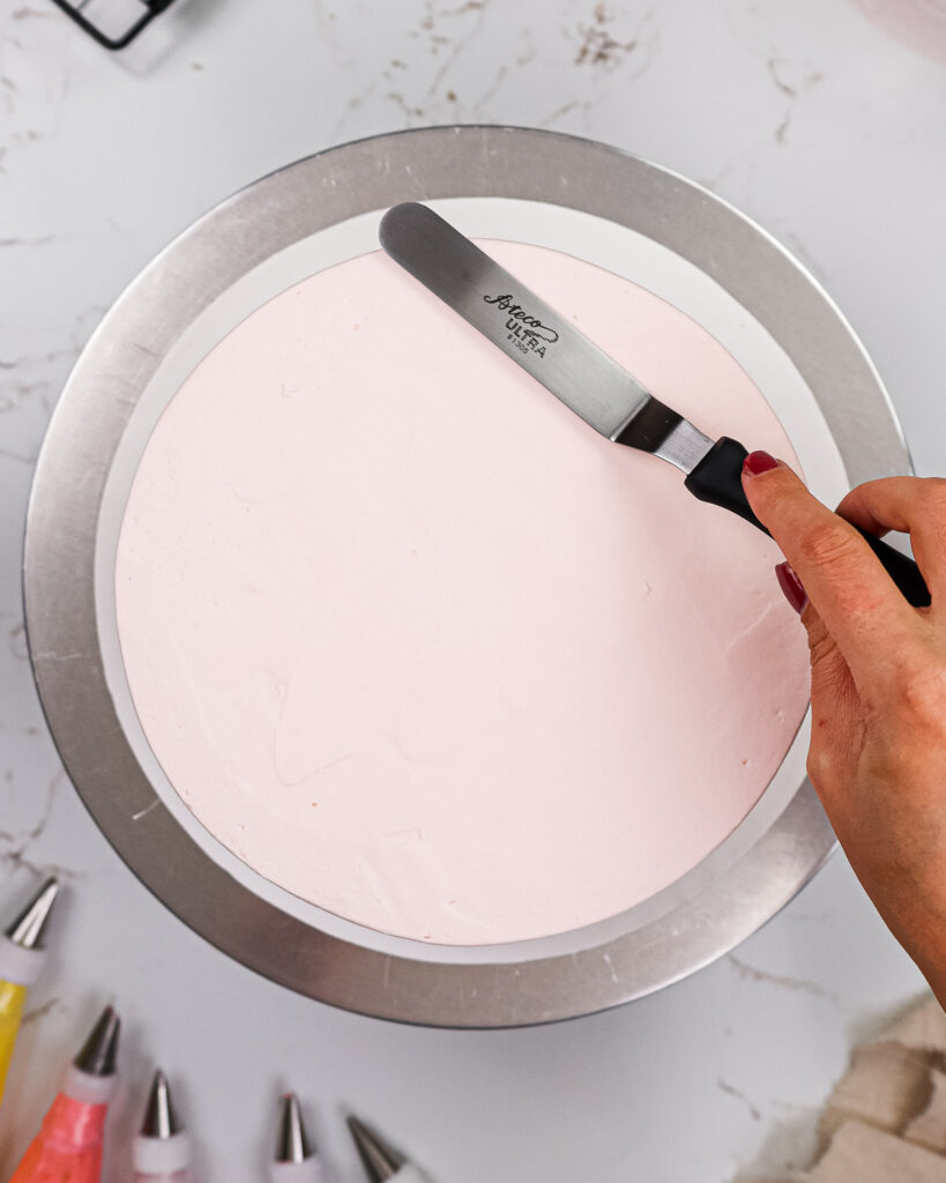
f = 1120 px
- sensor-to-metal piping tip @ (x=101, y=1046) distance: 396 millimetres.
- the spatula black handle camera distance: 341 millimetres.
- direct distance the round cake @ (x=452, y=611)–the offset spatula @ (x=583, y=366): 88 millimetres.
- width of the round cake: 224 millimetres.
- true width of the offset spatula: 19 millimetres.
